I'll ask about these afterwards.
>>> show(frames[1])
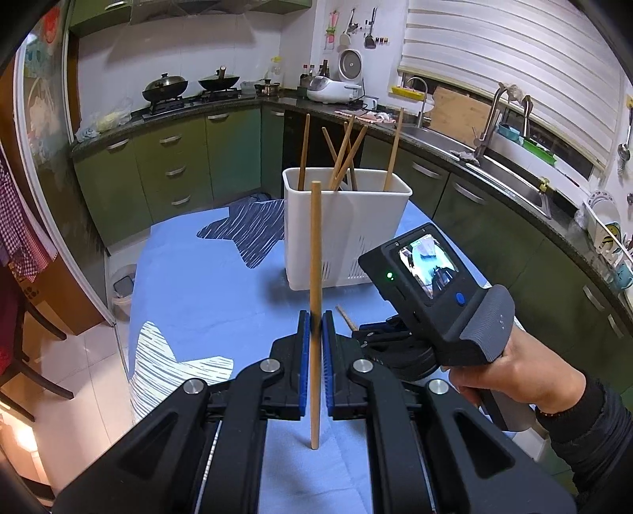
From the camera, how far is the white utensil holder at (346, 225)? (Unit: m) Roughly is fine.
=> 0.27 m
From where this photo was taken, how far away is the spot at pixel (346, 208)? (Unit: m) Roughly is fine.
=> 0.25 m
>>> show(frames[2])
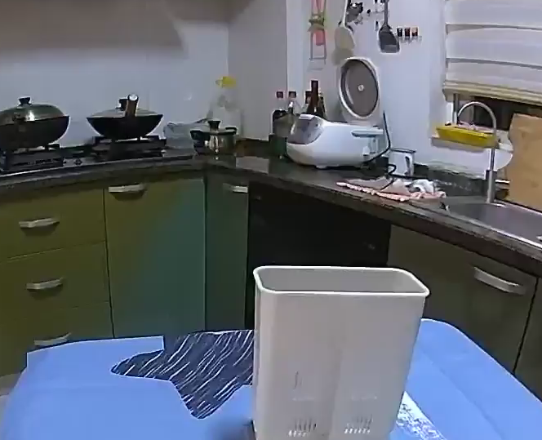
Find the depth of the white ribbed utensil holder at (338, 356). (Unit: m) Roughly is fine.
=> 0.40 m
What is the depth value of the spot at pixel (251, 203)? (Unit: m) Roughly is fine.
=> 1.67 m
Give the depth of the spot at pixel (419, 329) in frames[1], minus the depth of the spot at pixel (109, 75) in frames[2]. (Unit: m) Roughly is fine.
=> -1.97 m
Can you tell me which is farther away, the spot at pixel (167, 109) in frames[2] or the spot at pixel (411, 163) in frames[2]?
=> The spot at pixel (167, 109) in frames[2]
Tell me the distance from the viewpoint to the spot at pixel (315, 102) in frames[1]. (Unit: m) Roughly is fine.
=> 1.28 m
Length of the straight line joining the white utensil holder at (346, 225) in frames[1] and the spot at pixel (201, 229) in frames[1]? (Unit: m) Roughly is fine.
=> 0.29 m
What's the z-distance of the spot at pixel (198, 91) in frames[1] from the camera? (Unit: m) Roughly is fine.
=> 1.42 m
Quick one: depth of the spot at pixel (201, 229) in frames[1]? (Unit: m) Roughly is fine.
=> 0.42 m
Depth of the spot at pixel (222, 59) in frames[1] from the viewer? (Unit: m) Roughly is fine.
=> 1.35 m
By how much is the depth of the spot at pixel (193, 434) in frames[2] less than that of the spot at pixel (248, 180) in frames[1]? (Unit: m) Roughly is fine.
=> 1.29 m
